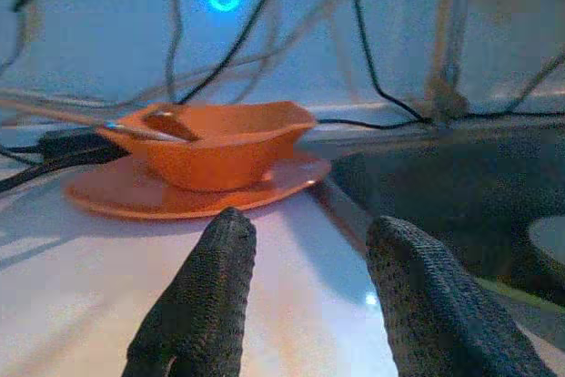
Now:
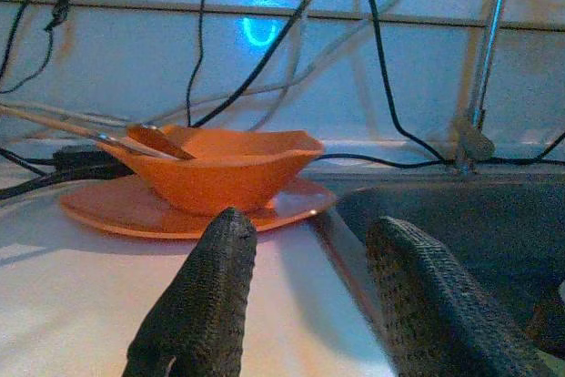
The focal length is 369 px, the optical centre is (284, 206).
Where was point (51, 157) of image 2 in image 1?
[35, 144]
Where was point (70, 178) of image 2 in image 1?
[63, 164]
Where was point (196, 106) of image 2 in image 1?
[178, 81]
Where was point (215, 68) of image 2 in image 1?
[193, 41]
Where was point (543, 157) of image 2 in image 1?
[513, 110]
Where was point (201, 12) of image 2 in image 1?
out of view
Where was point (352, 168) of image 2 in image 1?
[336, 134]
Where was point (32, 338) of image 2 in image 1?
[80, 321]
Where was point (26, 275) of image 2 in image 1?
[52, 265]
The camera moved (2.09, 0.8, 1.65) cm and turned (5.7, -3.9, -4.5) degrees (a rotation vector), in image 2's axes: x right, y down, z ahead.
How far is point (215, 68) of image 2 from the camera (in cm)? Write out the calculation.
In image 1: (193, 41)
Lens distortion: small
With the camera's turn undone = (193, 41) rotated by (-5.7, 3.9, 4.5) degrees = (233, 80)
Shift in x = 233 - 215 = 18 px
Pixels from centre = 233 - 284 = -51 px
Depth = (focal length × move right - pixels from centre × move ahead) / shift = (369 × 2.09 - (-51) × 1.65) / 18 = (771.21 - (-84.15)) / 18 = 855.36 / 18 = 47.5 cm
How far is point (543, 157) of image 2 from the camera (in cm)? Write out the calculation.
In image 1: (513, 110)
Lens distortion: small
With the camera's turn undone = (513, 110) rotated by (-5.7, 3.9, 4.5) degrees = (550, 164)
Shift in x = 550 - 543 = 7 px, too small to triangulate
Estimated depth ≈ 58.1 cm
